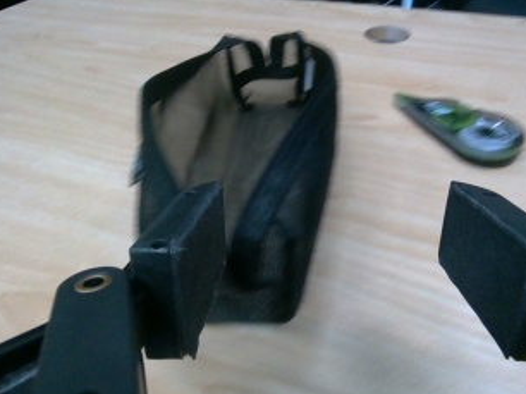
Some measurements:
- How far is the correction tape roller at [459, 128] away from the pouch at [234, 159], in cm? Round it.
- 16 cm
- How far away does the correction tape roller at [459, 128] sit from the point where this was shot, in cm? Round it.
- That's 26 cm.
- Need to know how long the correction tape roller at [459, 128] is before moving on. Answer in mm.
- Roughly 92 mm at its longest.
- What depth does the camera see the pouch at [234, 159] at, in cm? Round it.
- The pouch at [234, 159] sits about 27 cm away.
